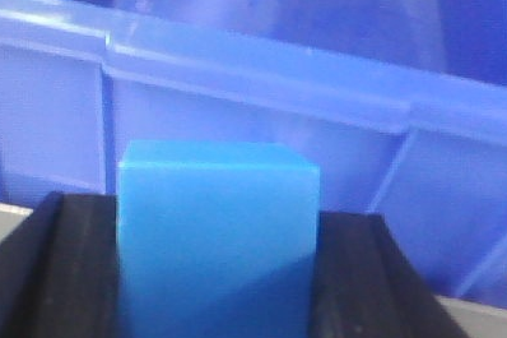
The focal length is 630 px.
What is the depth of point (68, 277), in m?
0.093
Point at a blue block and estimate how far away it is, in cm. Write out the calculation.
Position in the image: (214, 249)
Endpoints: (117, 251), (315, 251)
Span in pixels = 315 - 117 = 198 px
Physical span ≈ 3.3 cm
Distance from the camera = focal length * physical span / span in pixels = 630 * 3.3 / 198 = 10.5 cm
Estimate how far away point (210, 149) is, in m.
0.110
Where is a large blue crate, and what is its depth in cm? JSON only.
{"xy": [229, 91], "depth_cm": 26.2}
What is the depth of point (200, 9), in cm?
53.1
